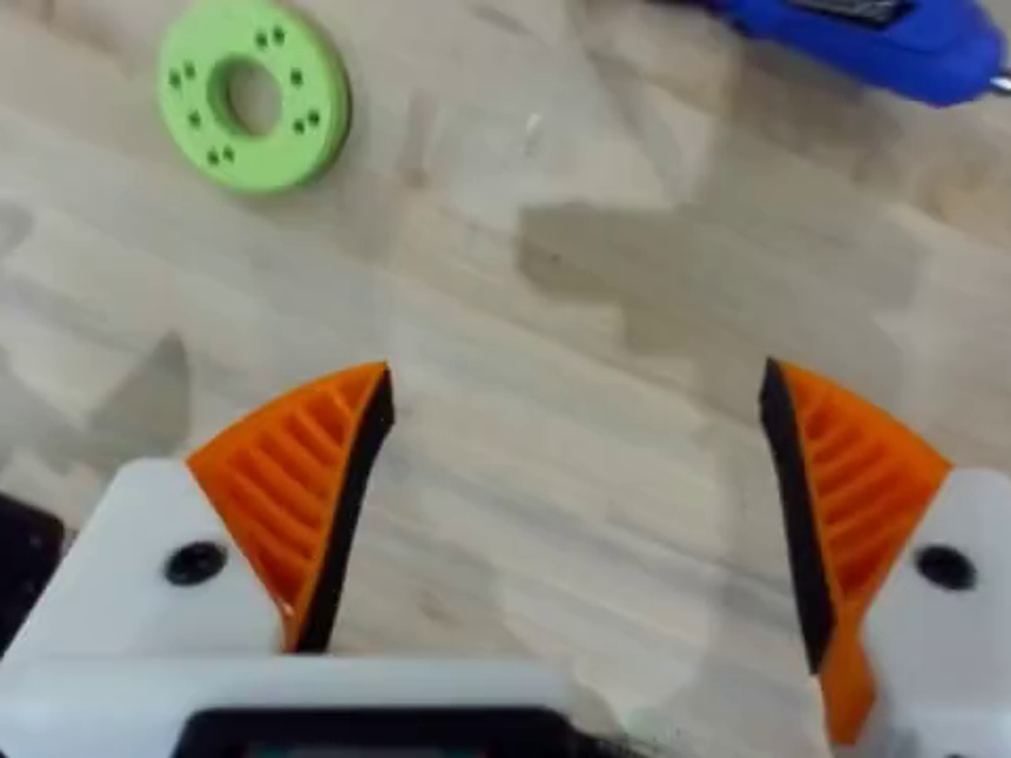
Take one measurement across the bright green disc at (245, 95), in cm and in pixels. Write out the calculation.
True span ≈ 9.1 cm
Edge pixels: (159, 95), (348, 95)
Span in pixels = 348 - 159 = 189 px
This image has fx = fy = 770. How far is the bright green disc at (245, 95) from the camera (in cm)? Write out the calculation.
Depth = focal length * true span / span in pixels = 770 * 9.1 / 189 = 37.1 cm
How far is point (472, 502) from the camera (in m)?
0.453
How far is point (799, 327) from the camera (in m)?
0.398
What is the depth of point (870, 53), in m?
0.315
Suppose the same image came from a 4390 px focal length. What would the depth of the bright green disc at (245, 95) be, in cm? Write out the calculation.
Depth = focal length * true span / span in pixels = 4390 * 9.1 / 189 = 211.4 cm
